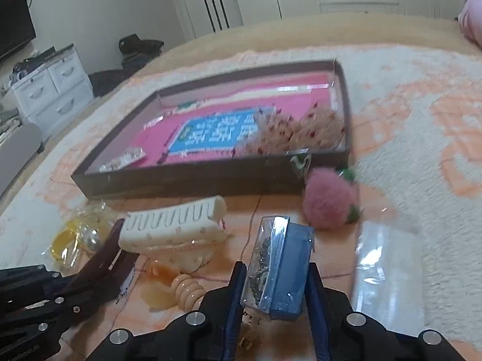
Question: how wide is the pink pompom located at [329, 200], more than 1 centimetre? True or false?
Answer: true

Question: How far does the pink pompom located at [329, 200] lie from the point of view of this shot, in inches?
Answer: 5.8 inches

